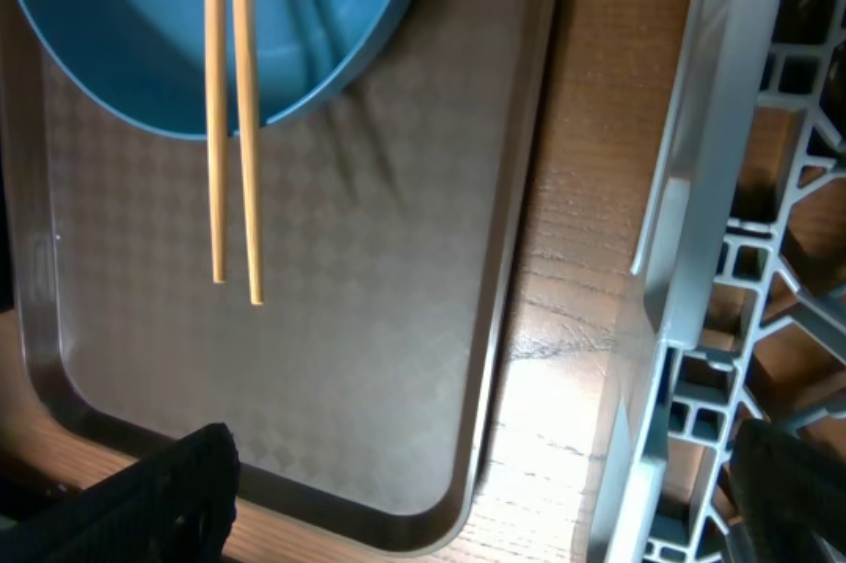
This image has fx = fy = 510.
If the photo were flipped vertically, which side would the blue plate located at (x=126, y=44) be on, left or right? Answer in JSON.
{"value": "left"}
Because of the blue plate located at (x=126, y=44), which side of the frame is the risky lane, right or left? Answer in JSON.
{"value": "left"}
